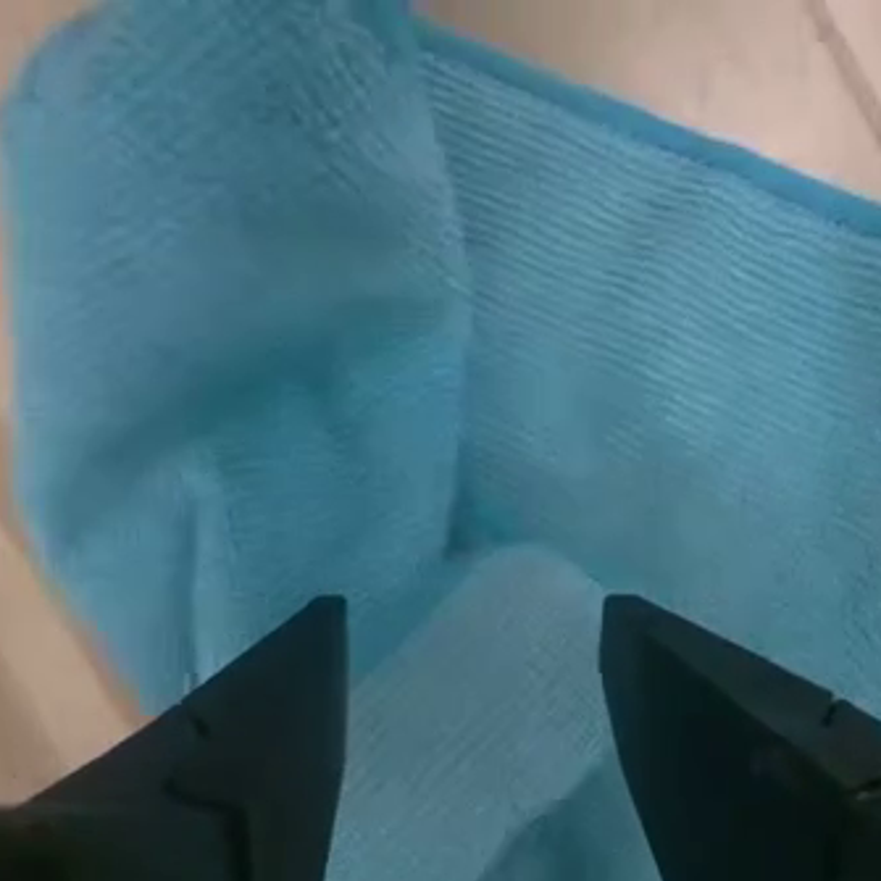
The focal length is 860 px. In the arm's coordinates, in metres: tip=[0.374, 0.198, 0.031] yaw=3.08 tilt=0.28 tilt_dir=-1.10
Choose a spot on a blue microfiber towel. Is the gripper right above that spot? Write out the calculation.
Blue microfiber towel: pixel (482, 358)
Spot straight below the gripper: (486, 563)
Error right in the picture ≈ -0.001 m
Error up in the picture ≈ 0.034 m
Picture right, in the arm's axes = (cos(yaw), sin(yaw)) = (cos(3.08), sin(3.08)) = (-0.998, 0.062)
Picture up, in the arm's axes = (-sin(yaw), cos(yaw)) = (-0.062, -0.998)
Move = error right * picture right + error up * picture up = -0.001 * (-0.998, 0.062) + 0.034 * (-0.062, -0.998) = (-0.001, -0.034) m
Goal = tip + move = (0.374, 0.198) + (-0.001, -0.034) = (0.373, 0.164) m
Distance to move = sqrt((-0.001)^2 + (-0.034)^2) = 0.034 m
Lined up (within 0.02 m)? 0.034 >= 0.02, so no
